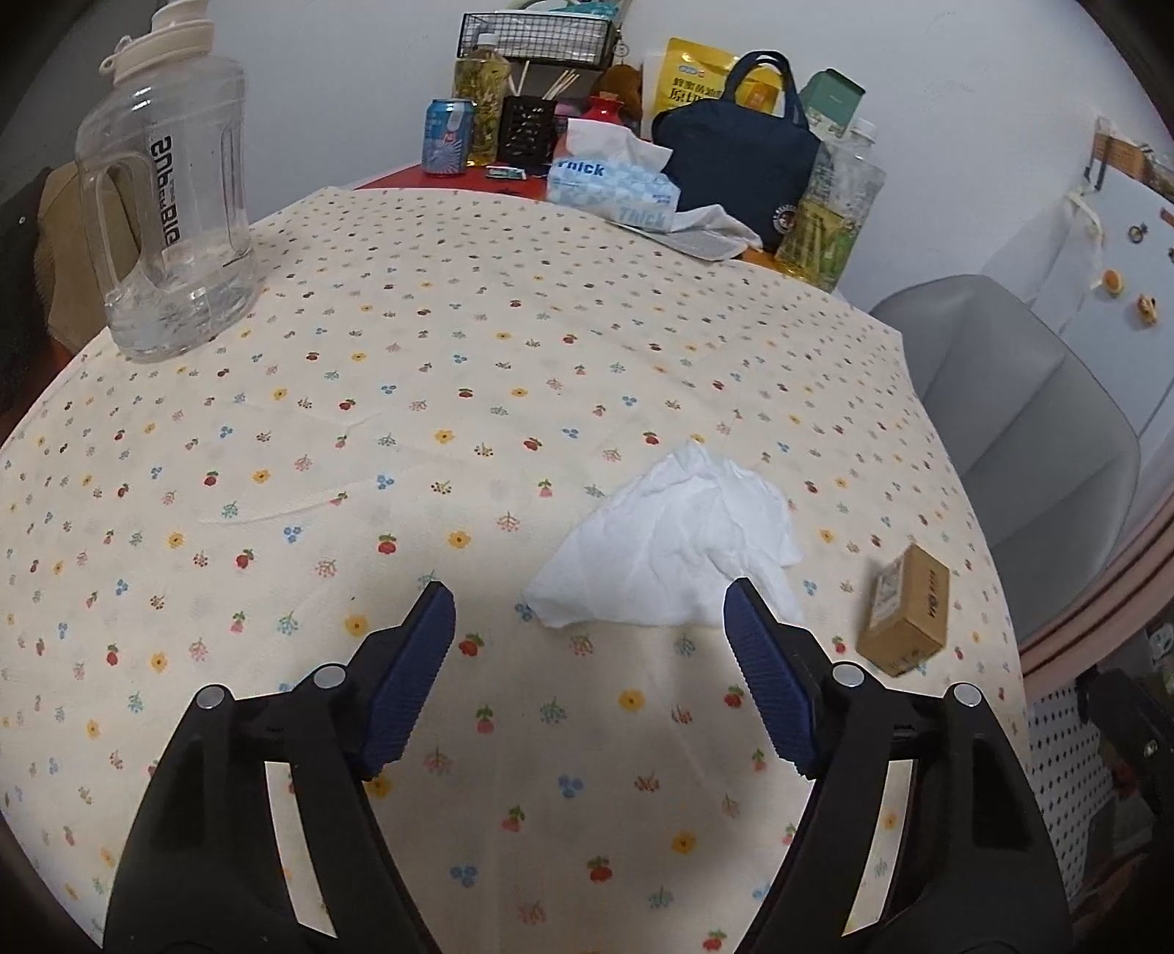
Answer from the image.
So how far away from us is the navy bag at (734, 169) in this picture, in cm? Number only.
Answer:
45.2
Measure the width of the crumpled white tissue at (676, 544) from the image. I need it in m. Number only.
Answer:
0.061
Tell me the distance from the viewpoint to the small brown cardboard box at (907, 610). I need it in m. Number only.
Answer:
0.132
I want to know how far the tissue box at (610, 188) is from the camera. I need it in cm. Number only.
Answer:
40.0
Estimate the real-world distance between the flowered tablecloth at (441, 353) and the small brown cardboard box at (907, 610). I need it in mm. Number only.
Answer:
244
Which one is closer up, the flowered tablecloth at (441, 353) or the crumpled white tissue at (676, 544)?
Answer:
crumpled white tissue
